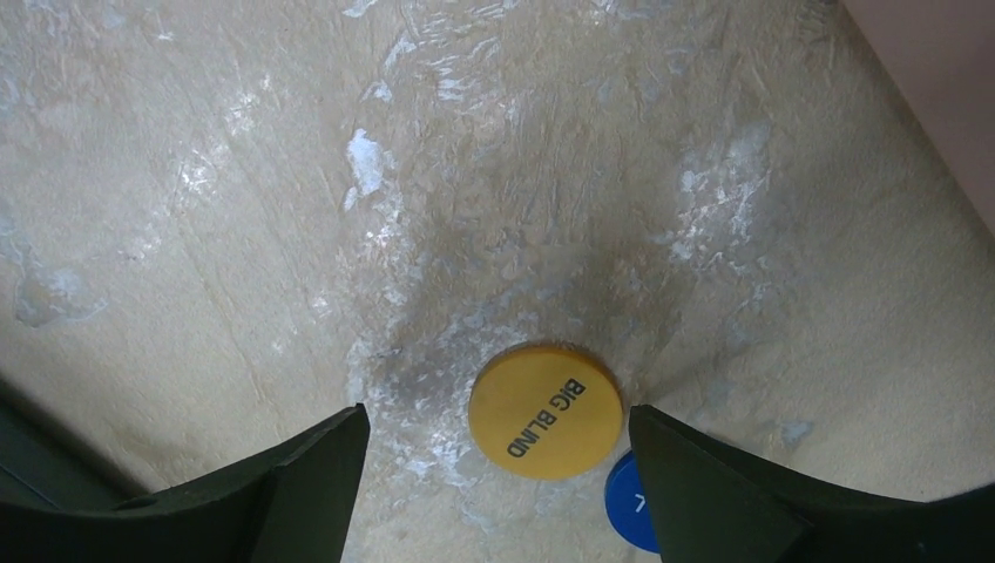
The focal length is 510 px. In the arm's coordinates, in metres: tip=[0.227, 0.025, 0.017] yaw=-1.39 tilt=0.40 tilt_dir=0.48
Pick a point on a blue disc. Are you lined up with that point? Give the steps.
Blue disc: at (627, 506)
Going straight down, the gripper lands at: (502, 394)
Offset right in the picture ≈ 0.040 m
Offset up in the picture ≈ -0.042 m
Picture right, in the arm's axes = (cos(yaw), sin(yaw)) = (cos(-1.39), sin(-1.39)) = (0.180, -0.984)
Picture up, in the arm's axes = (-sin(yaw), cos(yaw)) = (0.984, 0.180)
Move = offset right · picture right + offset up · picture up = 0.040 · (0.180, -0.984) + (-0.042) · (0.984, 0.180) = (-0.034, -0.047) m
New position = tip + move = (0.227, 0.025) + (-0.034, -0.047) = (0.193, -0.022) m
Length of the move = √((-0.034)² + (-0.047)²) = 0.058 m
Lined up (within 0.02 m)? 0.058 ≥ 0.02, so no
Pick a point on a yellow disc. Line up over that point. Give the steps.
Yellow disc: at (546, 411)
Going straight down, the gripper lands at: (502, 394)
Offset right in the picture ≈ 0.013 m
Offset up in the picture ≈ -0.005 m
Picture right, in the arm's axes = (cos(yaw), sin(yaw)) = (cos(-1.39), sin(-1.39)) = (0.180, -0.984)
Picture up, in the arm's axes = (-sin(yaw), cos(yaw)) = (0.984, 0.180)
Move = offset right · picture right + offset up · picture up = 0.013 · (0.180, -0.984) + (-0.005) · (0.984, 0.180) = (-0.003, -0.014) m
New position = tip + move = (0.227, 0.025) + (-0.003, -0.014) = (0.224, 0.011) m
Length of the move = √((-0.003)² + (-0.014)²) = 0.014 m
Lined up to begin with (within 0.02 m)? 0.014 < 0.02, so yes
